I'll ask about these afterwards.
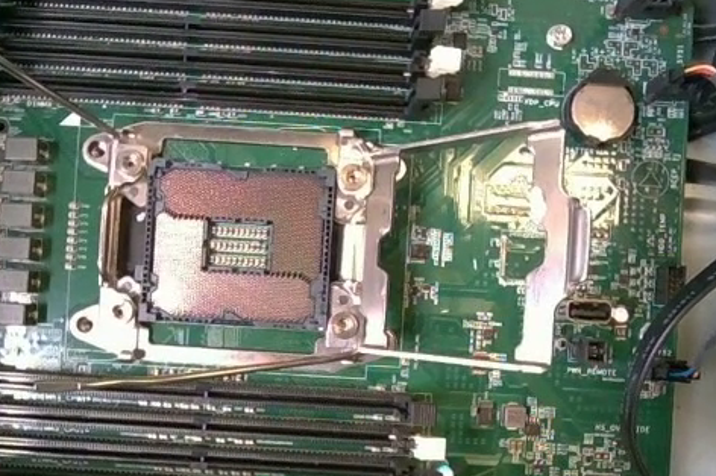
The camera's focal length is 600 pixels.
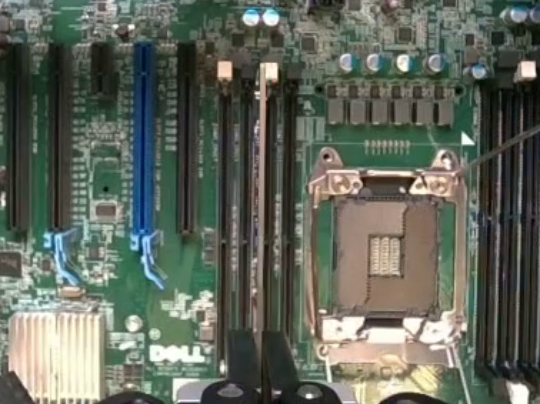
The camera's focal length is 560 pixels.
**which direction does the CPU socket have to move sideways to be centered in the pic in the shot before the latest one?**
Right.

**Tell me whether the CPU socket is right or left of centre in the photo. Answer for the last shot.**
Right.

